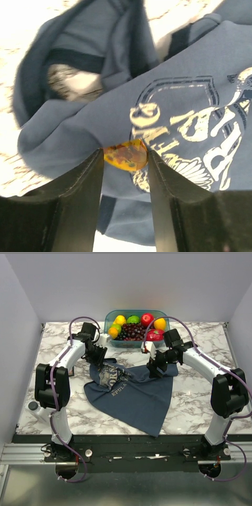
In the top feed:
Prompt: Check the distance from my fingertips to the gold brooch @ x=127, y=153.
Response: Around 0.013 metres, I'd say.

